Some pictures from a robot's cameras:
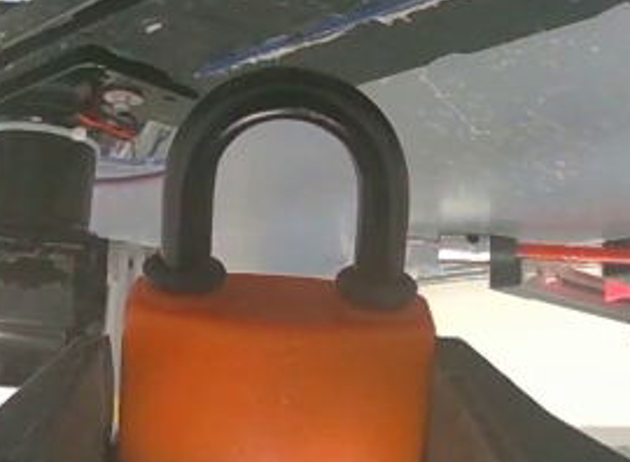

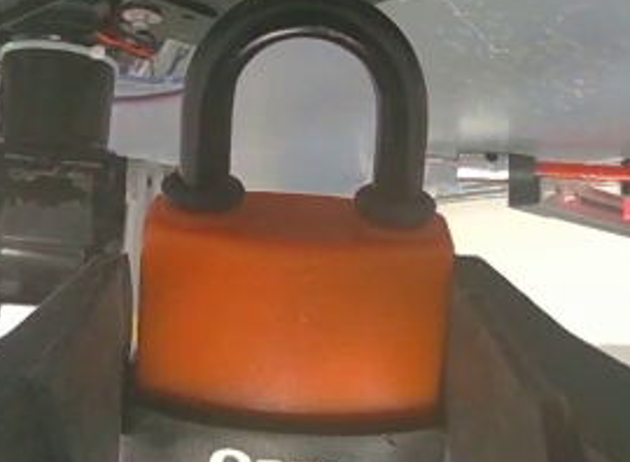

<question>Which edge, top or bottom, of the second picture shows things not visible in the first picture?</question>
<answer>bottom</answer>
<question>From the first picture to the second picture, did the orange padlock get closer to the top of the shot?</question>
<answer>yes</answer>
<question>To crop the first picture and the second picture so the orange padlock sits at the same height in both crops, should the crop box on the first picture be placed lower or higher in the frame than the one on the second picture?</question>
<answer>lower</answer>
